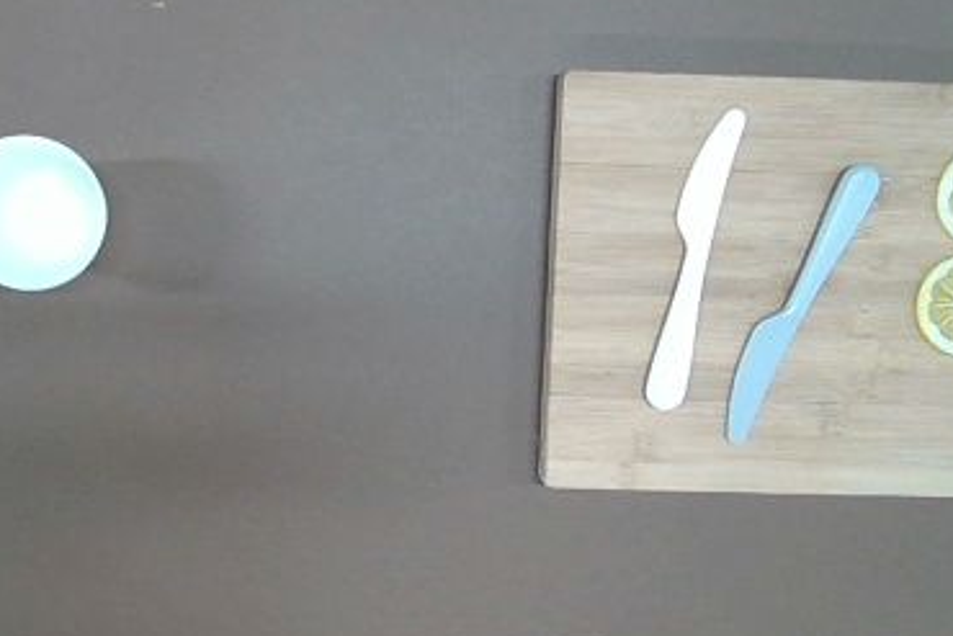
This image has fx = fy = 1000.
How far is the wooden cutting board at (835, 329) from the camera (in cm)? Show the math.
Real size ≈ 23.6 cm
Endpoints: (829, 493), (845, 84)
Size in pixels = √((845 - 829)² + (493 - 84)²) = 409 px
Distance = focal length × real size / size in pixels = 1000 × 23.6 / 409 = 57.7 cm
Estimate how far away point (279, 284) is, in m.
0.58
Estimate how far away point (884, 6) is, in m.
0.57
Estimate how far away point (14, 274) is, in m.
0.52
